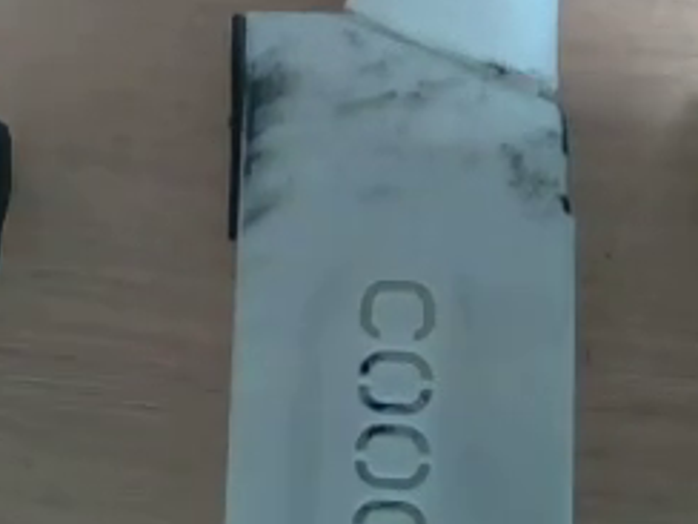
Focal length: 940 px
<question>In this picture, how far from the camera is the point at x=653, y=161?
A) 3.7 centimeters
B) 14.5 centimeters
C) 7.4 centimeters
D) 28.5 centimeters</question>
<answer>B</answer>
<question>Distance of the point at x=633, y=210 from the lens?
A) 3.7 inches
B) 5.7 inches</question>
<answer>B</answer>
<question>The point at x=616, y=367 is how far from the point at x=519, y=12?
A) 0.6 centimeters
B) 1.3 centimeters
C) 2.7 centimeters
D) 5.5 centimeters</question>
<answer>D</answer>
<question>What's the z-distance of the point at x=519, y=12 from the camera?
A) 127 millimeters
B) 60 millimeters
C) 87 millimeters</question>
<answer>A</answer>
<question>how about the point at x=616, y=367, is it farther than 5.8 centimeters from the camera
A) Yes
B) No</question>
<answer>A</answer>
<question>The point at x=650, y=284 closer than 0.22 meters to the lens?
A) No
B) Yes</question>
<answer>B</answer>
